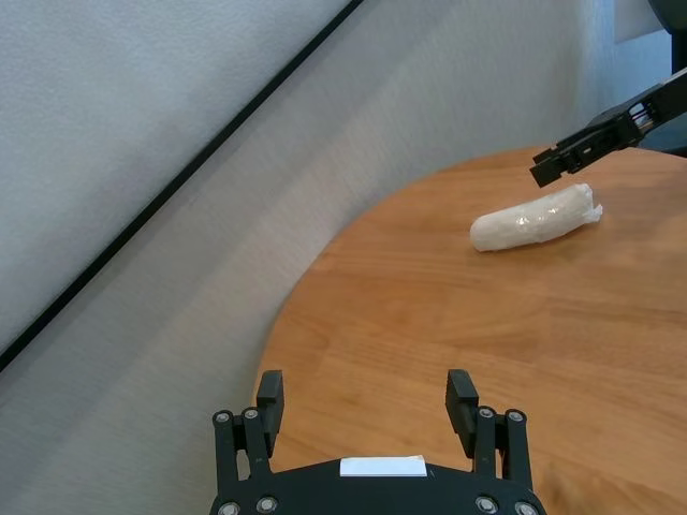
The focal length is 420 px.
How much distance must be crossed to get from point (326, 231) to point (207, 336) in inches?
9.29

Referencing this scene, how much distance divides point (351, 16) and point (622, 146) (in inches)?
16.06

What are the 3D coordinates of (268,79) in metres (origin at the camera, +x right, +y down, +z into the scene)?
(-0.085, -0.222, 0.512)

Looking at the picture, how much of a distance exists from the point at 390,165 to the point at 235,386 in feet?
1.419

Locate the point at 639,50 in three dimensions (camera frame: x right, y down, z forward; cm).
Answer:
(87.7, -61.6, 121.9)

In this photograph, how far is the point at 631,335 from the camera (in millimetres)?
373

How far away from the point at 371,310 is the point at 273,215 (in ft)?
0.629

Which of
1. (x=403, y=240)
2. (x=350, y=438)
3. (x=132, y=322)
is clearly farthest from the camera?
(x=403, y=240)

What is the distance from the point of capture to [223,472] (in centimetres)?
12.5

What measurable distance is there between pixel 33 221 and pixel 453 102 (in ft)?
2.205

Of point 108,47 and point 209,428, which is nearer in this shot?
point 108,47

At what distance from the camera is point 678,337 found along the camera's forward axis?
35.4 cm

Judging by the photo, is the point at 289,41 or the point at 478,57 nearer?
the point at 289,41

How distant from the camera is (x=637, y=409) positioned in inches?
13.32

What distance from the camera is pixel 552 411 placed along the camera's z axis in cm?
36.8

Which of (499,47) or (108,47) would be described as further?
(499,47)

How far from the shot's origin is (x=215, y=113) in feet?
1.577

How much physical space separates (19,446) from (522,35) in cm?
105.4

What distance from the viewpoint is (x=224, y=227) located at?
0.550 meters

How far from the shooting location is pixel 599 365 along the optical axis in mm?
371

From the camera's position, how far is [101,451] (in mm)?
526

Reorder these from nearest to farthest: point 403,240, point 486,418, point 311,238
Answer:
point 486,418 < point 403,240 < point 311,238

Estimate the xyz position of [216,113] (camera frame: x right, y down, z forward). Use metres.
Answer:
(-0.140, -0.171, 0.482)
